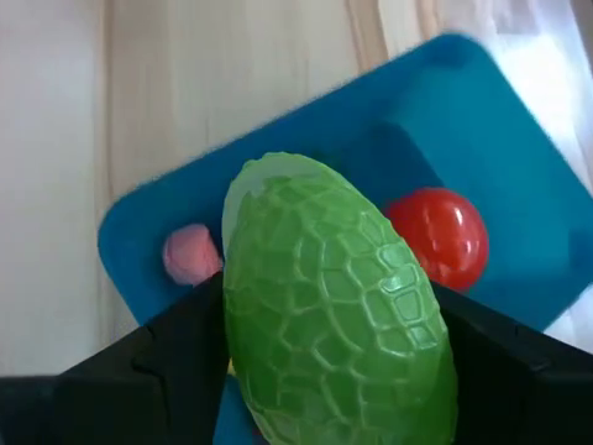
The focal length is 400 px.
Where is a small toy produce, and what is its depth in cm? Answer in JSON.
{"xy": [336, 331], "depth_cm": 7.2}
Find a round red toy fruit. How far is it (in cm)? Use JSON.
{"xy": [435, 218], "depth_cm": 17.8}
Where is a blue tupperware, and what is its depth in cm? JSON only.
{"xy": [428, 124], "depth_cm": 22.4}
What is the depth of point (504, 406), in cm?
6.6
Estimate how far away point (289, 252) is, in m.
0.078
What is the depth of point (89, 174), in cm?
19.6
